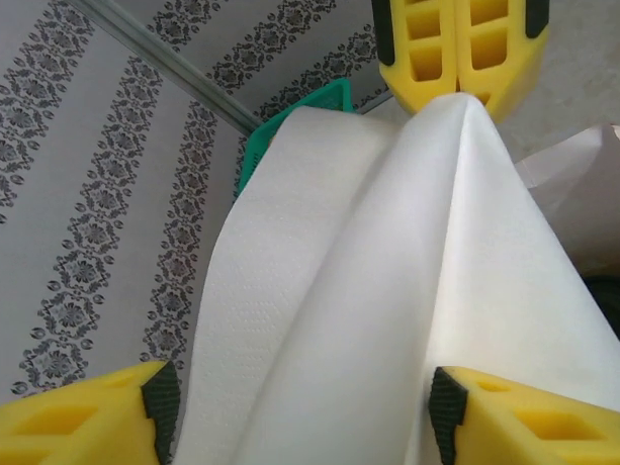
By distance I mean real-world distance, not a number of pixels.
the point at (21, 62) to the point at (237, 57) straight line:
366 mm
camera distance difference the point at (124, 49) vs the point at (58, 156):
173 mm
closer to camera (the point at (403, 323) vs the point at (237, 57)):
the point at (403, 323)
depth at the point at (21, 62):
553 mm
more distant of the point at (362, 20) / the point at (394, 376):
the point at (362, 20)
